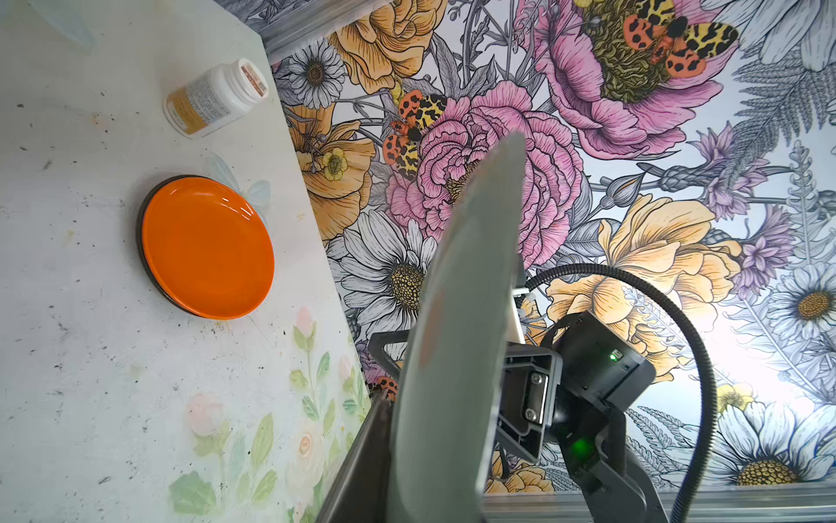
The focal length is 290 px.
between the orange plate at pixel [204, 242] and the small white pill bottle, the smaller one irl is the small white pill bottle.
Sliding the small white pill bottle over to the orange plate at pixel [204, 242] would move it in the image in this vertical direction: down.
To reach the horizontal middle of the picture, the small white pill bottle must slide right.
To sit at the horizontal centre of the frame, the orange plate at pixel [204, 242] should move right.
